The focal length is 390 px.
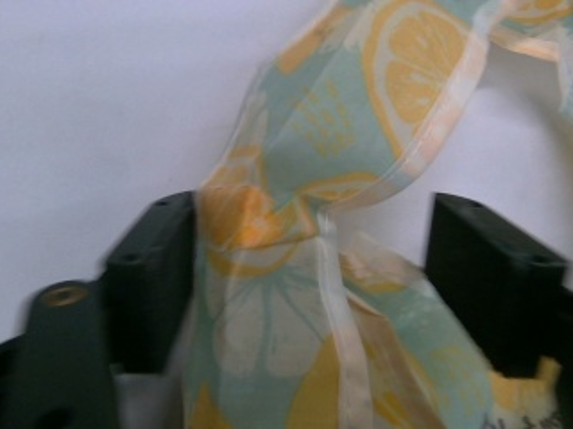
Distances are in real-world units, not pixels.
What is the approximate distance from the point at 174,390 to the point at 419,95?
85 mm

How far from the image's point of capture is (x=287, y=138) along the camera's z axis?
7.5 centimetres

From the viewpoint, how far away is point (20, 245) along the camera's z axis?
10.6cm

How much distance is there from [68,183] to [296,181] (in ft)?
0.26

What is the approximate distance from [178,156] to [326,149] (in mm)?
64

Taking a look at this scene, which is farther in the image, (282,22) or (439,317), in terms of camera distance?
(282,22)

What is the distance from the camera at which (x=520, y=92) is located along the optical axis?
0.525 ft

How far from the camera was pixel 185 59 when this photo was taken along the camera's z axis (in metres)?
0.14

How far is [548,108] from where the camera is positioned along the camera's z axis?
0.526 feet

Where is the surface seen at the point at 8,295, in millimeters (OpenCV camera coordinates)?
(-74, 22, 101)

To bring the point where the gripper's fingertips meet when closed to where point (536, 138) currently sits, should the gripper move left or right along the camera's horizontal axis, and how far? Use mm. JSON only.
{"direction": "right", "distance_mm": 91}

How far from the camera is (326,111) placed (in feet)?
0.25

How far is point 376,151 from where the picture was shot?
7.4 cm

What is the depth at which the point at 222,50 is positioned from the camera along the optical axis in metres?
0.14

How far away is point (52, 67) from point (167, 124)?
4.4 centimetres

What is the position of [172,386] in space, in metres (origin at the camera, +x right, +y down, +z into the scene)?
(-0.026, 0.040, 0.089)

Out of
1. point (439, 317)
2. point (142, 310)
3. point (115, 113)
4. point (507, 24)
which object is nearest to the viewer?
point (142, 310)

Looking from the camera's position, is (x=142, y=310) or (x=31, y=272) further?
(x=31, y=272)

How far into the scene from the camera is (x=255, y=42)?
0.14 metres

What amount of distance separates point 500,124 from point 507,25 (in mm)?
36

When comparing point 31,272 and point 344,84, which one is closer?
point 344,84

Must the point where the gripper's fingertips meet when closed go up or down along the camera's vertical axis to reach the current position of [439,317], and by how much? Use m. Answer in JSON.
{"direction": "down", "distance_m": 0.024}

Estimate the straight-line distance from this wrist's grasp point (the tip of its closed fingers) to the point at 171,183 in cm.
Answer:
4.5

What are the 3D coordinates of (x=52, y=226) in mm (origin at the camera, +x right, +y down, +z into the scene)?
(-67, 3, 109)

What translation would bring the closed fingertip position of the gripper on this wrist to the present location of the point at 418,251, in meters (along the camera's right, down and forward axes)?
(0.032, 0.009, 0.003)

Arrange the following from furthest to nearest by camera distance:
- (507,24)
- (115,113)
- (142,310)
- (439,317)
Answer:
(507,24)
(115,113)
(439,317)
(142,310)

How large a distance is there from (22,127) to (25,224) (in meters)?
0.03
